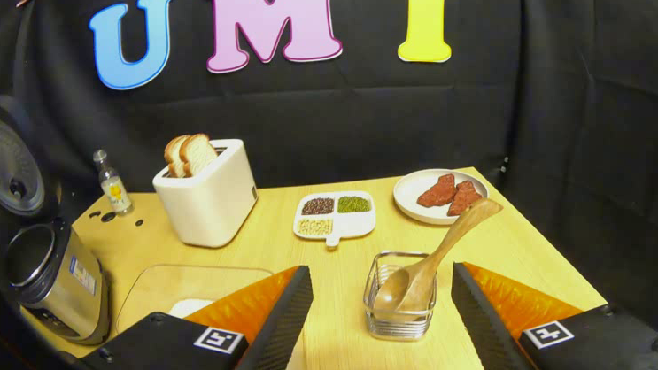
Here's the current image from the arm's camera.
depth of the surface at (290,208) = 61.8 cm
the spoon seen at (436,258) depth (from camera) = 29.4 cm
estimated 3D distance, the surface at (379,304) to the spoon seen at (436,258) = 9.2 cm
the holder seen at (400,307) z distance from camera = 27.2 cm
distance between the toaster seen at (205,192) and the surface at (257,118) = 32.9 cm
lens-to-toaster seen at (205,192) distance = 45.0 cm
